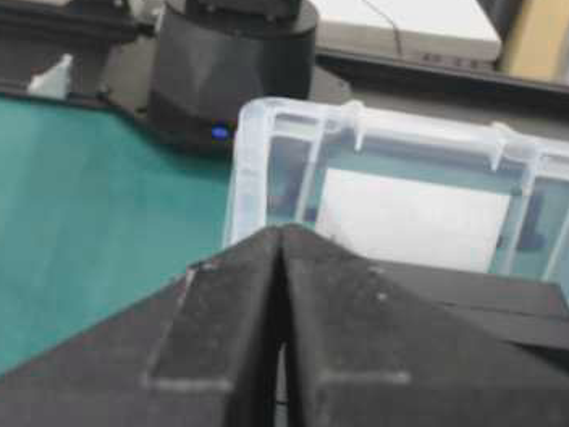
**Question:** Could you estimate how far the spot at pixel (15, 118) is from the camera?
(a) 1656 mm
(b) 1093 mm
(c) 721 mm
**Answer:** (c) 721 mm

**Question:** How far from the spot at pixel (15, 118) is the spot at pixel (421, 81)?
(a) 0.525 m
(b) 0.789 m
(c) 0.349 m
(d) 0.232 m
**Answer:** (c) 0.349 m

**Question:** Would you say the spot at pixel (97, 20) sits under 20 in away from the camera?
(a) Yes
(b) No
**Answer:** (b) No

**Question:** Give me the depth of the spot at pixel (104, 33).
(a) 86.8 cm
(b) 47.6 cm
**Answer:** (a) 86.8 cm

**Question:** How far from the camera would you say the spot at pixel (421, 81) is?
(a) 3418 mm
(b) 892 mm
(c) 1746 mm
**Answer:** (b) 892 mm

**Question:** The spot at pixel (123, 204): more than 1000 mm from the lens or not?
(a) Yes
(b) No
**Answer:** (b) No

